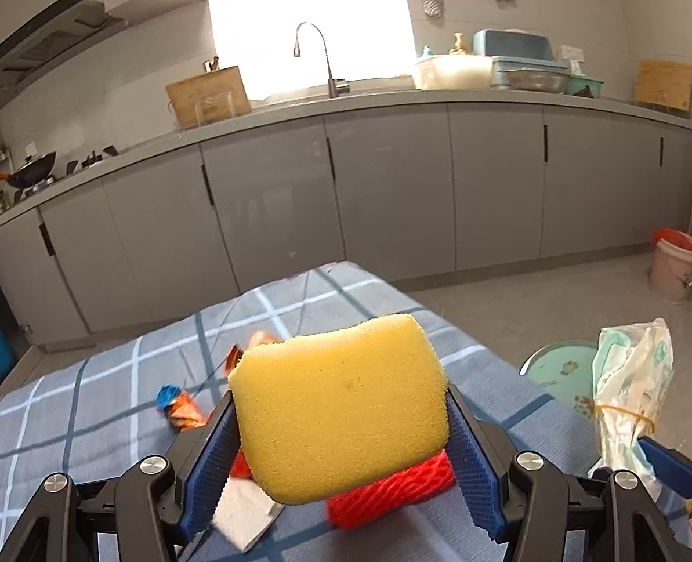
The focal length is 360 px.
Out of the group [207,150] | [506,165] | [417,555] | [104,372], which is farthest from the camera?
[506,165]

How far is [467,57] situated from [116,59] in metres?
1.66

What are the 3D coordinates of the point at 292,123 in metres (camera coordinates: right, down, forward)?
(-0.172, -0.515, 1.083)

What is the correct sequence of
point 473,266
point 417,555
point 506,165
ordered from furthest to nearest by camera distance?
point 473,266, point 506,165, point 417,555

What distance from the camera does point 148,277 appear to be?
1273 mm

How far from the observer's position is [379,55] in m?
1.47

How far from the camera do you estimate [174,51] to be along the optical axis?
4.403 ft

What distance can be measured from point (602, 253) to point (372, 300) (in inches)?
59.94

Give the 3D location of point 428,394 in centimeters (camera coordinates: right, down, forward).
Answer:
(2.6, 3.5, 10.6)

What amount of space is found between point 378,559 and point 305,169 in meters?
1.13

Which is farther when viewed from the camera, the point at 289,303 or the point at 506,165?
the point at 506,165

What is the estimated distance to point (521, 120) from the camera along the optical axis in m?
1.11

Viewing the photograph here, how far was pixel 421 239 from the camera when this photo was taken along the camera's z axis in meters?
1.31

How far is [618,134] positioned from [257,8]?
5.688 ft

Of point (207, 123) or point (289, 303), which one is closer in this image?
point (289, 303)

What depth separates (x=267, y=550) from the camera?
20.2 cm

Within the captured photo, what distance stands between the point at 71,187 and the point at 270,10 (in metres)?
1.19

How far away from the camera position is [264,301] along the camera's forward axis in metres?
0.52

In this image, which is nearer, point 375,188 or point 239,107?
point 375,188

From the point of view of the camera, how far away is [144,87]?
4.583ft

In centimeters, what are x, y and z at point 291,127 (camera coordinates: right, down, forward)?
(-17.5, -50.4, 108.8)

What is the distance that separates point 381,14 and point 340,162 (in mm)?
932

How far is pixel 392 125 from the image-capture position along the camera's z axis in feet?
3.64
